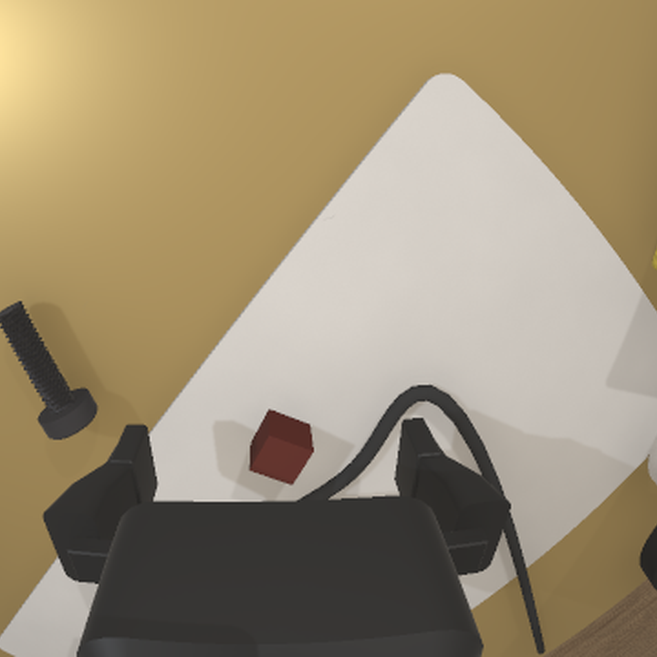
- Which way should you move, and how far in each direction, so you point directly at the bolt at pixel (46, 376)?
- left by 8.1 cm; up by 2.1 cm
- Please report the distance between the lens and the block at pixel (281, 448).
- 16.7 cm
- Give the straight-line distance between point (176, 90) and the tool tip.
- 12.1 cm
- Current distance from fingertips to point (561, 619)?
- 27.5 cm
